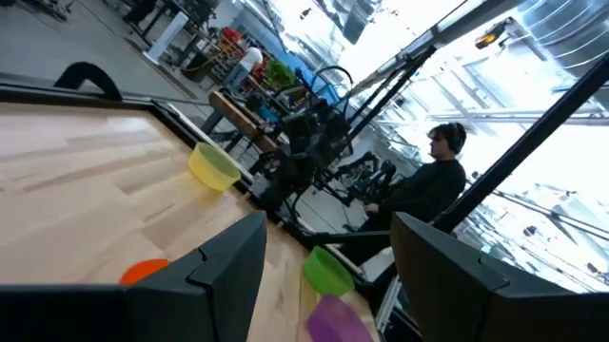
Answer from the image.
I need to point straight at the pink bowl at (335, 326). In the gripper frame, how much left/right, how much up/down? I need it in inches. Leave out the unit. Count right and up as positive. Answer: 1.3, -12.8
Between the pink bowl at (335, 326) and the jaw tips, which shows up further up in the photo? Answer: the jaw tips
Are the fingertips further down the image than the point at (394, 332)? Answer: no
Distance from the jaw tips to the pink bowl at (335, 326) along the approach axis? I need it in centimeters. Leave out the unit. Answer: 26.5
